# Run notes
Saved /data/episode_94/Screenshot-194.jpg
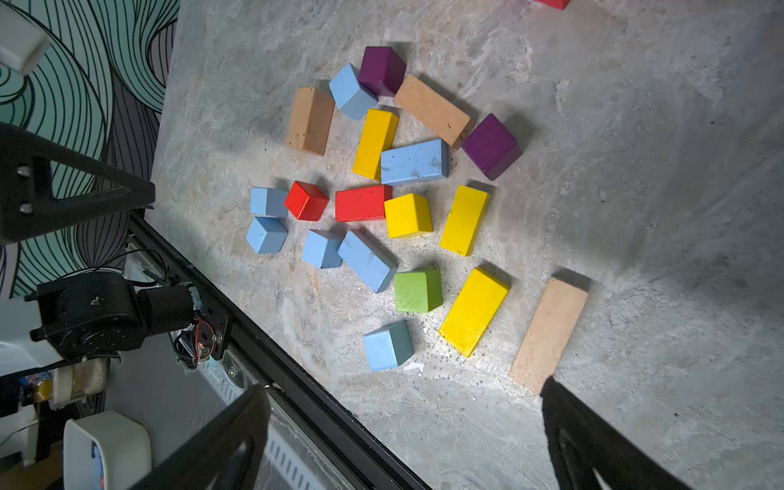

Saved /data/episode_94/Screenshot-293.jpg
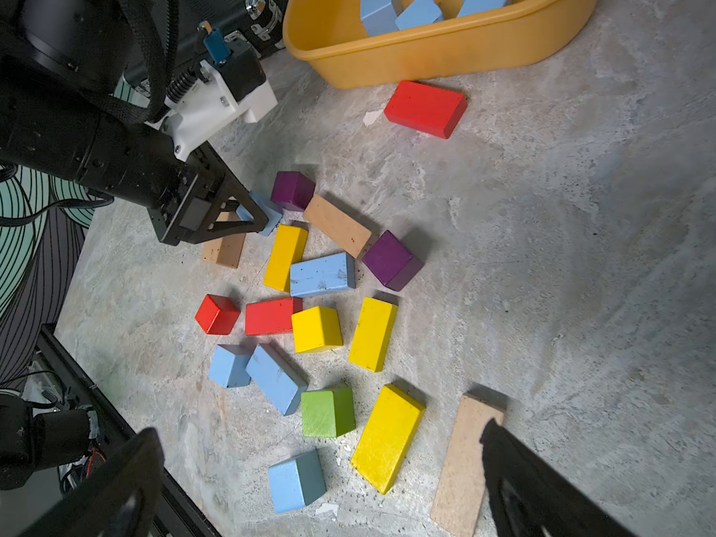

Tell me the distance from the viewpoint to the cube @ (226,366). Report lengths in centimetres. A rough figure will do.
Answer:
30
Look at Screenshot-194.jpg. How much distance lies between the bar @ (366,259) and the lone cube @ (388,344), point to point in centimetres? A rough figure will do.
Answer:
7
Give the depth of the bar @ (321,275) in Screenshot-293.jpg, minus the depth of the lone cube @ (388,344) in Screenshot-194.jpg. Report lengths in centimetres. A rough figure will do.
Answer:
4
